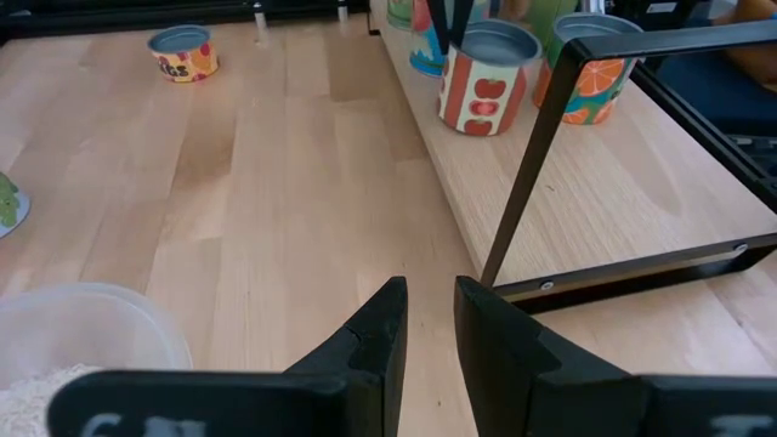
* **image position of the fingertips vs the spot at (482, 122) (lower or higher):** lower
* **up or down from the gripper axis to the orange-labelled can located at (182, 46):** up
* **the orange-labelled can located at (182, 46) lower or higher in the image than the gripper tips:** higher
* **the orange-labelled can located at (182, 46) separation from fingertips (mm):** 428
